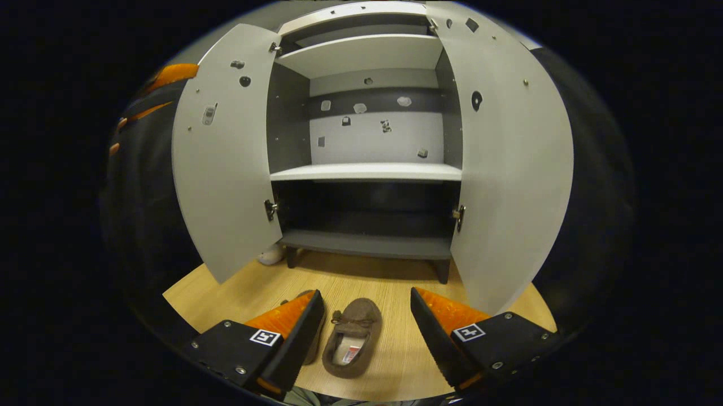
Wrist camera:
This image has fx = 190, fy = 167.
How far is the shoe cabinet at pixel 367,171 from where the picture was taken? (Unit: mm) 384 mm.
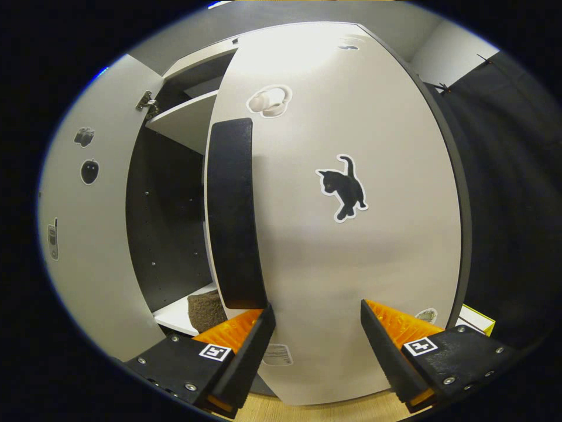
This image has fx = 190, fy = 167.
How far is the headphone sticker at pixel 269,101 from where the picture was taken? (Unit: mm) 160 mm.
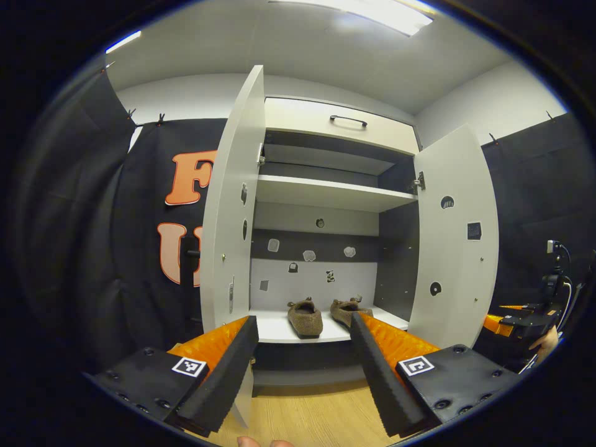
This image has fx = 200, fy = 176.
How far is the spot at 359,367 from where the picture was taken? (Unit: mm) 535 mm.
